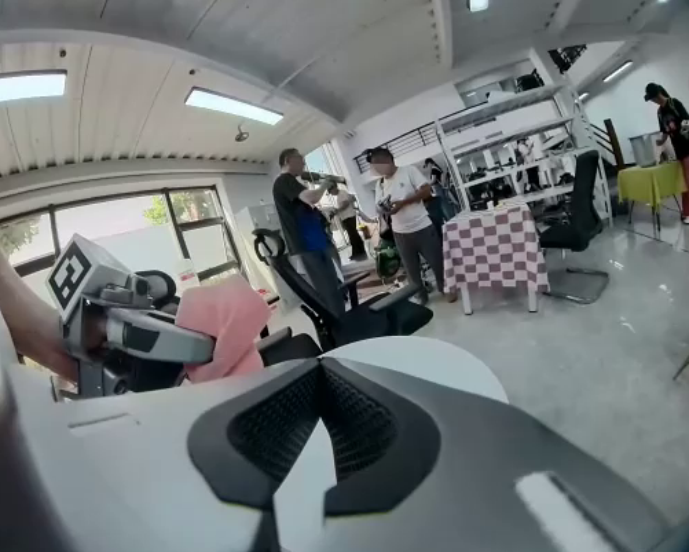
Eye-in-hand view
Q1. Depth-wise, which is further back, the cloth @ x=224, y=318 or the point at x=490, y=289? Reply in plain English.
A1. Probably the point at x=490, y=289.

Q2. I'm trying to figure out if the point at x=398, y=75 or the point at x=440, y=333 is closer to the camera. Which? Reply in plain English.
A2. The point at x=440, y=333 is nearer.

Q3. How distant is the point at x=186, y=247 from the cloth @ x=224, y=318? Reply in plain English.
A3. Roughly 3.53 m.

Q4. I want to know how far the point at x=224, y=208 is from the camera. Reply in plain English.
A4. Depth: 3.25 m.

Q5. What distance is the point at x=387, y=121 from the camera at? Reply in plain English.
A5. It's 4.23 m away.

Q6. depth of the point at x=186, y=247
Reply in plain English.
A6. Somewhere near 2.72 m.

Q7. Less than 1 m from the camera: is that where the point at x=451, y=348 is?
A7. yes

